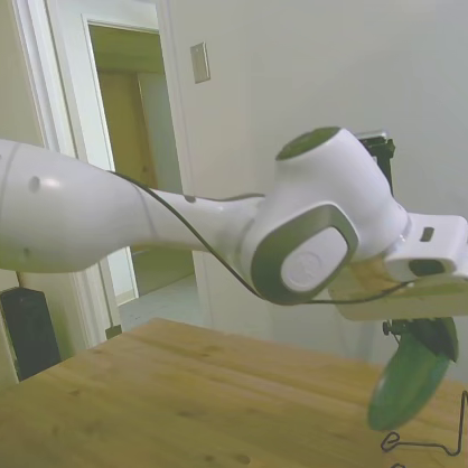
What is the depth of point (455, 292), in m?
0.457
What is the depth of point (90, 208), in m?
0.364
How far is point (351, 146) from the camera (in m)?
0.411
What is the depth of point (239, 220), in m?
0.480
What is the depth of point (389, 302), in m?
0.521
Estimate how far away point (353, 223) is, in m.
0.427
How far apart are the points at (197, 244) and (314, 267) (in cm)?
15.5
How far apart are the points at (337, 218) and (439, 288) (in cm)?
15.1
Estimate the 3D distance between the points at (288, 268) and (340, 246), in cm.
5.4
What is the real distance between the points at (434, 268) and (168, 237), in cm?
27.7
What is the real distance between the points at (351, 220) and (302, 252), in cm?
6.2
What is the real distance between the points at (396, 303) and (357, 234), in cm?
13.3
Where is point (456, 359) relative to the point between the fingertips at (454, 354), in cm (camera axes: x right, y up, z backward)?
-0.4, -0.4, 1.3
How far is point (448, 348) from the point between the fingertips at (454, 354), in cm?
3.0
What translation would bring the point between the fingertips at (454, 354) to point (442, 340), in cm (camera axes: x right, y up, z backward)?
-2.8, 2.1, 2.7
